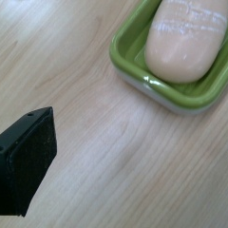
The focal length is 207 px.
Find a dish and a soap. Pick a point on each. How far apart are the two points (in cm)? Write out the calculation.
Dish: pixel (130, 66), depth ~ 16.1 cm
Soap: pixel (186, 38), depth ~ 15.5 cm
Gap across the image ~ 4.7 cm
Depth gap = 16.1 - 15.5 = 0.6 cm
Straight-line distance = sqrt(gap across the image**2 + depth gap**2) = sqrt(4.7**2 + 0.6**2) = 4.7 cm
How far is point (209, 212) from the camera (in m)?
0.16
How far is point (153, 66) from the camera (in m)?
0.16
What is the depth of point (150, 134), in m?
0.18
